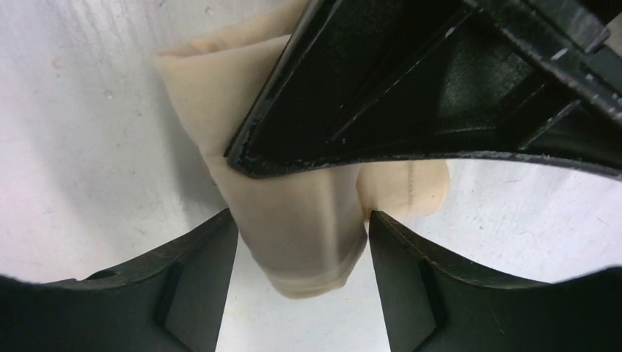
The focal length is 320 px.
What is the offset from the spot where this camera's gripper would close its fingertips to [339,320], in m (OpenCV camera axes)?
(0.024, 0.082, 0.071)

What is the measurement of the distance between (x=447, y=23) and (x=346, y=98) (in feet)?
0.093

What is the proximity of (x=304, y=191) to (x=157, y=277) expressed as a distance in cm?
5.2

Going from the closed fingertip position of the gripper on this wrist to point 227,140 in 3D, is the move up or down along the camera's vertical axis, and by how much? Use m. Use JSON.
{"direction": "up", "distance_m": 0.030}

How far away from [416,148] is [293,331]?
0.569 feet

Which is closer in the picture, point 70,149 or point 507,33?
point 507,33

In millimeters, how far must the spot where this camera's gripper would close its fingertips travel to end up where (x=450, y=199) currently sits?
91

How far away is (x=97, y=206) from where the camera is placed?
5.24 inches

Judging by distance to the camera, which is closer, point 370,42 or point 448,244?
point 370,42

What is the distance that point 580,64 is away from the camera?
62 mm

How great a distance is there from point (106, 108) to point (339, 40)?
0.294 ft

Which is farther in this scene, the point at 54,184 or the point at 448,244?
the point at 448,244

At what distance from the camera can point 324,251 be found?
0.395 feet

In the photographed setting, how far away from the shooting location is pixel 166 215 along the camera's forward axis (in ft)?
0.471

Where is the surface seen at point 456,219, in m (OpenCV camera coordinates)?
(0.090, 0.027, 0.194)

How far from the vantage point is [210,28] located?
4.27 inches

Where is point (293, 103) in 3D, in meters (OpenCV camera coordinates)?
(-0.004, -0.020, 0.087)

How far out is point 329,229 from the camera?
0.117 metres

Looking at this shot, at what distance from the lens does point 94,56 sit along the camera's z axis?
0.344 ft

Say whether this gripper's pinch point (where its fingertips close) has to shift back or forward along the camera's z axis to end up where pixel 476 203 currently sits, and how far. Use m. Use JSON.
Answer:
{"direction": "forward", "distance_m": 0.040}

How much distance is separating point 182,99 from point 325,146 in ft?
0.158

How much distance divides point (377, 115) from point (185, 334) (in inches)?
3.08

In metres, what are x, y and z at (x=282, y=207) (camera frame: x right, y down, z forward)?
(-0.009, 0.011, 0.111)

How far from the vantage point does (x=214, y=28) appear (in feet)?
0.357

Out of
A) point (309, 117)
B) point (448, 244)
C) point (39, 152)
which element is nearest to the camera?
point (309, 117)

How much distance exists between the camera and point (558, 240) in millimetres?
232

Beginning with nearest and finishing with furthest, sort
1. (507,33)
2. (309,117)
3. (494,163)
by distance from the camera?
1. (507,33)
2. (309,117)
3. (494,163)
